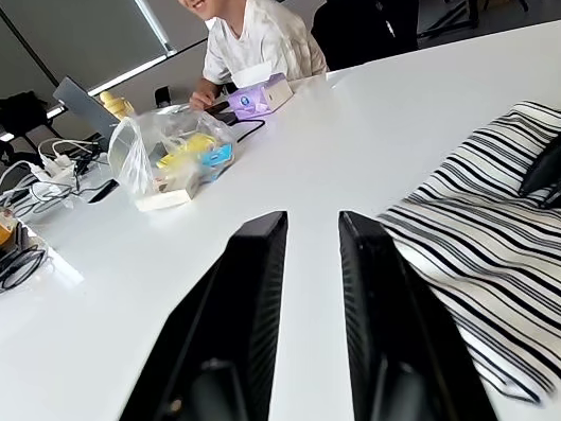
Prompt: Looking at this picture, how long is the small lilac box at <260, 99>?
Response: About 0.154 m, I think.

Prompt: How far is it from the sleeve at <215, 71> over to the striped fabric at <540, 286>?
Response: My estimate is 1.191 m.

